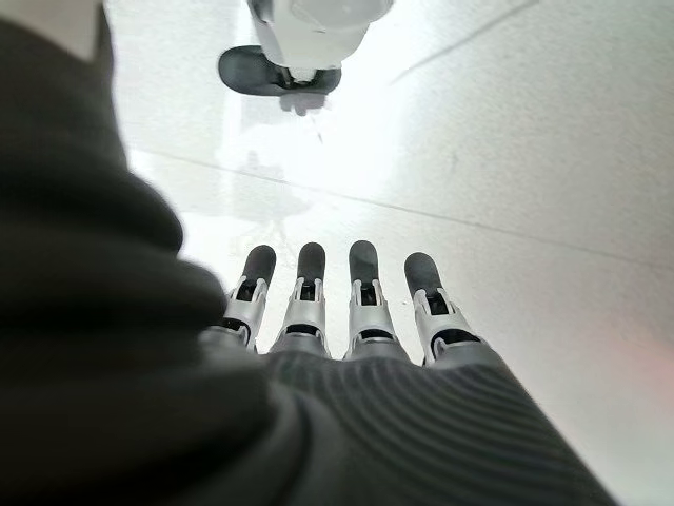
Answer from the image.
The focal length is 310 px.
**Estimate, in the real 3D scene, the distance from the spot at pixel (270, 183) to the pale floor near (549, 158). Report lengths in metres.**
It comes to 0.474 meters.

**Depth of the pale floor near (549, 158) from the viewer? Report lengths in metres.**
It's about 0.521 meters away.

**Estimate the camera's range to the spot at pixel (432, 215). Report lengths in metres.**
Looks like 0.573 meters.

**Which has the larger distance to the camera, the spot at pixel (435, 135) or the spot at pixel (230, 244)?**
The spot at pixel (230, 244) is the farther one.

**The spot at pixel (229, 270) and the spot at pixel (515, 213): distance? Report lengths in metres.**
About 0.545 meters.

